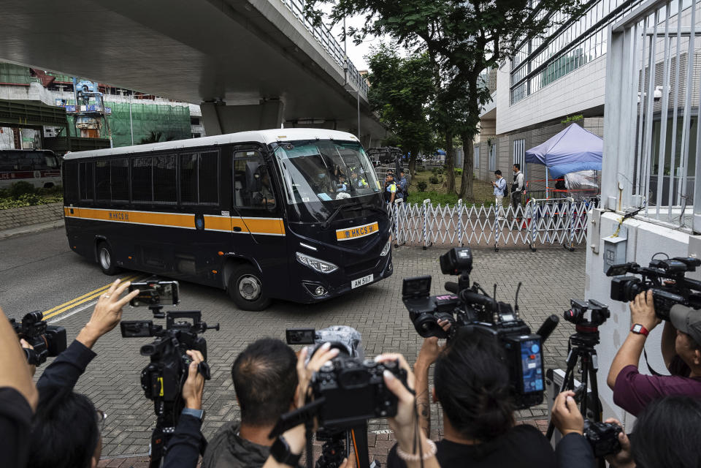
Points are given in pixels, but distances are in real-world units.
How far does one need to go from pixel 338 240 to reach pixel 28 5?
30.3 feet

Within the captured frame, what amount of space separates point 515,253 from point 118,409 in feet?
32.5

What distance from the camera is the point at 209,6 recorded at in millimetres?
11367

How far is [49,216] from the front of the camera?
21188mm

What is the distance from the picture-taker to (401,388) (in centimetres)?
148

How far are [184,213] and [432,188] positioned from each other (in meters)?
28.4

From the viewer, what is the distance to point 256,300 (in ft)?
26.8

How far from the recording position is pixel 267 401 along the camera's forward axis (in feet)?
6.64

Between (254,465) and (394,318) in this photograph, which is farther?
(394,318)

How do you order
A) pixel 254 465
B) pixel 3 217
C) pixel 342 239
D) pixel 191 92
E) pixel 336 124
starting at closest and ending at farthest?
pixel 254 465 → pixel 342 239 → pixel 3 217 → pixel 191 92 → pixel 336 124

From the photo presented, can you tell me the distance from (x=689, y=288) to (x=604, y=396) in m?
2.12

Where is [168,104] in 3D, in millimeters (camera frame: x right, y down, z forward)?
(-21636, -15393, 59125)

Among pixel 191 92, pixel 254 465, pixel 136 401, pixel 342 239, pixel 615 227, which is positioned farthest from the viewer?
pixel 191 92

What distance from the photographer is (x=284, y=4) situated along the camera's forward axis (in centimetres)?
1468

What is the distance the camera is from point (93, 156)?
11172 millimetres

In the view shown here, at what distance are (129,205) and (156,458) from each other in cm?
858

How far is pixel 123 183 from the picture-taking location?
33.8 feet

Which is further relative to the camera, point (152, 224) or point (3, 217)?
point (3, 217)

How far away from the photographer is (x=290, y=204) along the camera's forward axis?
7352 mm

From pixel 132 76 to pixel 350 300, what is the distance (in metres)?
16.3

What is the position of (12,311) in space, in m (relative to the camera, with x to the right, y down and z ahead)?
(-6.07, 1.38, 8.92)

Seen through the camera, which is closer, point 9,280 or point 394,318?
point 394,318

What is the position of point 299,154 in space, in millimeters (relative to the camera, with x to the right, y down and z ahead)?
(-791, -1235, 7758)
